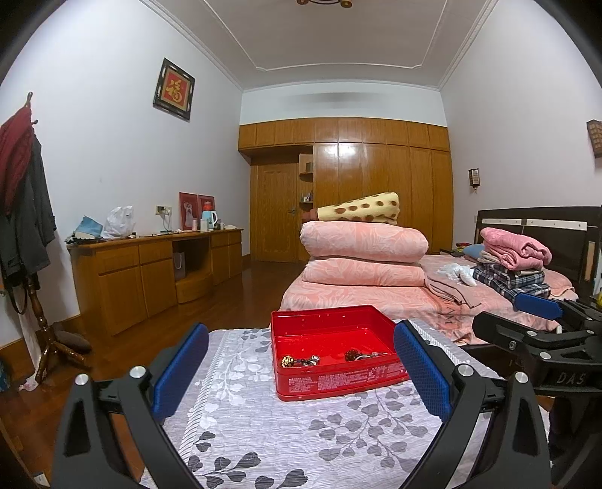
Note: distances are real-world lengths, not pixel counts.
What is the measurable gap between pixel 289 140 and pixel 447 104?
284.4cm

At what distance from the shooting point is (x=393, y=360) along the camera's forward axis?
12.71 inches

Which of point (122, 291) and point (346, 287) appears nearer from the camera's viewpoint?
point (346, 287)

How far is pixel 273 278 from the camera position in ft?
9.771

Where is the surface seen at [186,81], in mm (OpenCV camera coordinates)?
(-1410, -2143, 1957)

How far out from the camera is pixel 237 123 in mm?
3431

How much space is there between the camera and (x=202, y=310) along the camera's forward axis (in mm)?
1785

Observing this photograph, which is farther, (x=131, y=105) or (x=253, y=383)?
(x=131, y=105)

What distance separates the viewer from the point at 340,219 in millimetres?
1149

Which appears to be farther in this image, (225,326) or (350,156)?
(350,156)

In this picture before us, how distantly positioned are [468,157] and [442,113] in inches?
45.53

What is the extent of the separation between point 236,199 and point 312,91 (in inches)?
91.27

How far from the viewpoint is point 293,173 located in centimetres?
391.4

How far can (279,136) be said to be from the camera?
3.439m

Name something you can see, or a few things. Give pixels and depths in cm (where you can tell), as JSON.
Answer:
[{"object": "wooden dresser", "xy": [150, 271], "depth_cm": 145.6}, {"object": "red tin box", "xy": [338, 382], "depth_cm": 31.2}, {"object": "ring", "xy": [357, 354]}, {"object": "grey leaf-pattern cloth", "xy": [286, 425], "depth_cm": 25.3}]

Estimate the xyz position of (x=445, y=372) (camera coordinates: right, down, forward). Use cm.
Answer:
(5.4, 4.3, 6.5)

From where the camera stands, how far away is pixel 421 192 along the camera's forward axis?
316.2 centimetres

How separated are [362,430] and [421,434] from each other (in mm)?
85
